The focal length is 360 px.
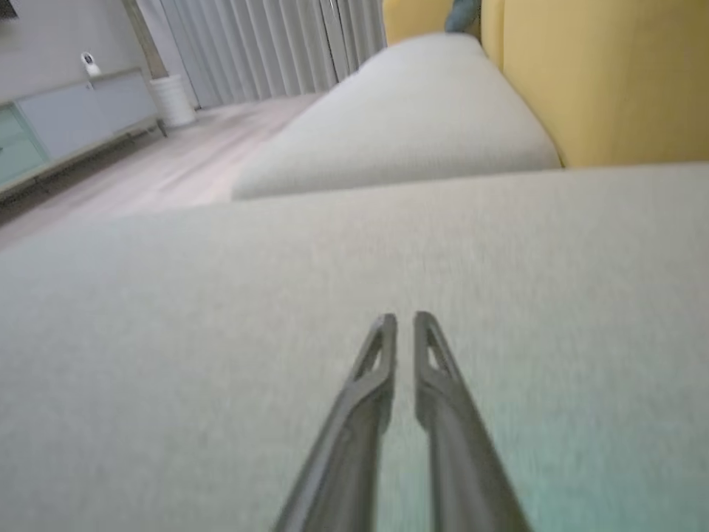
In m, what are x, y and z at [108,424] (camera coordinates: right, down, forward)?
(-0.126, 0.082, 0.194)

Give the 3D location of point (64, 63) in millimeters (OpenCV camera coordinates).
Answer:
(-1841, -1290, 2569)

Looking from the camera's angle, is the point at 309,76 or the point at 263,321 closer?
the point at 263,321

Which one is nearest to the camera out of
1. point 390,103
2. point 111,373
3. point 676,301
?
point 676,301

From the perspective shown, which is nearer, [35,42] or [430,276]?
[430,276]

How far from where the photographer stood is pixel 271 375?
19.1 cm

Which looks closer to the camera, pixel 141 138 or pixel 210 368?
pixel 210 368

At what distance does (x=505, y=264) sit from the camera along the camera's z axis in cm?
22.2

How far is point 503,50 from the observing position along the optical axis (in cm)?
129.6

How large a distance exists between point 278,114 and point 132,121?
0.992m

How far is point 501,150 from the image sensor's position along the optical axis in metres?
0.534

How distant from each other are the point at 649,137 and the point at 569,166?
0.459ft

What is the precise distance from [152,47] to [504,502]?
3969 mm

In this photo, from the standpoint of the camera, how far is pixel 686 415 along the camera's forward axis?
12.3 cm

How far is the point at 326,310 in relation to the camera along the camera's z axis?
0.732 ft

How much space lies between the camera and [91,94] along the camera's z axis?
2.471 metres

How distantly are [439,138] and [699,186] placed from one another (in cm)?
36.8

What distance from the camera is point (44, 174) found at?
7.355 ft

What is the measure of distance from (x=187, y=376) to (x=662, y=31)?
1.787 ft

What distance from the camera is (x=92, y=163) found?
2.732 m

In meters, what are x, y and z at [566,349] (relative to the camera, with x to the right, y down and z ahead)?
(0.101, 0.040, 0.160)

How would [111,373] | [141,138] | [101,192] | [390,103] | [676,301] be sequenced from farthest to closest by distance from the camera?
[141,138] > [101,192] > [390,103] > [111,373] > [676,301]

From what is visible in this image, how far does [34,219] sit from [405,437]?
236.1 centimetres
